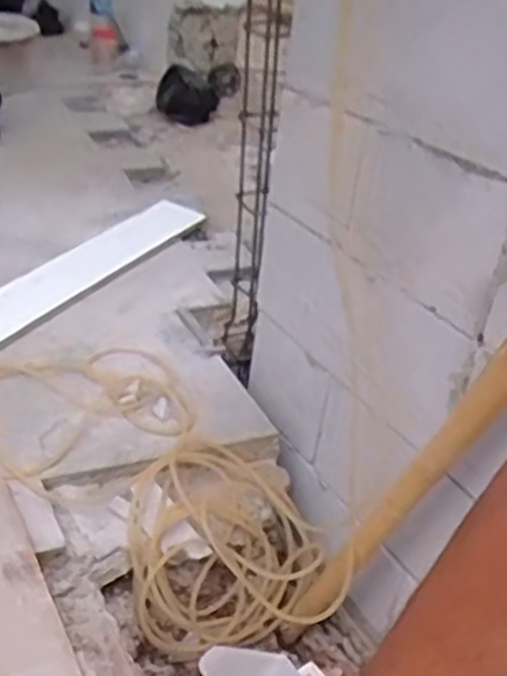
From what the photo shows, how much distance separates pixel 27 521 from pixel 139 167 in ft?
5.273

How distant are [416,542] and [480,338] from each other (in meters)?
0.295

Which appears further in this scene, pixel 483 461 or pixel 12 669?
pixel 483 461

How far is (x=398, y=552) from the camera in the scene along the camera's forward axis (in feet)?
3.811

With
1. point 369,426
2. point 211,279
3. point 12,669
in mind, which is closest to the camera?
point 12,669

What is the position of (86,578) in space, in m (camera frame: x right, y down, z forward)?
(-0.260, 0.375, 1.199)

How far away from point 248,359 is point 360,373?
0.531m

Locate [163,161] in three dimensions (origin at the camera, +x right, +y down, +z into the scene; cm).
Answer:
(-29.6, -54.5, 269.2)

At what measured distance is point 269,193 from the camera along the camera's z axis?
1.596 m

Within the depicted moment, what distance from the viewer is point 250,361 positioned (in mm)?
1785

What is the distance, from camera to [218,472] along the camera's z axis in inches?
56.83

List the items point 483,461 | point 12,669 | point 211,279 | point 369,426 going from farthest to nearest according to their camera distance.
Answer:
point 211,279 > point 369,426 > point 483,461 > point 12,669

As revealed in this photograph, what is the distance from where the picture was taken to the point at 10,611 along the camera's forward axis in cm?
103.6

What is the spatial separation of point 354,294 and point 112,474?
49.4 centimetres

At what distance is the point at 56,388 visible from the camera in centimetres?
149.9

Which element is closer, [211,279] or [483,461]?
[483,461]

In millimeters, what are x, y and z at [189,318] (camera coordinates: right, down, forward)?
(-144, -36, 1806)

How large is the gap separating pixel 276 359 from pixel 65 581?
711 mm

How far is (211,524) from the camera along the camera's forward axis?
1351 mm

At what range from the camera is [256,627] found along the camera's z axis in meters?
1.384

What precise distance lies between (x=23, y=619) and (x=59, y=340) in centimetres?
72.5

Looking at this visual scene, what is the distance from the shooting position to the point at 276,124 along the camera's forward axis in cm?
154.8
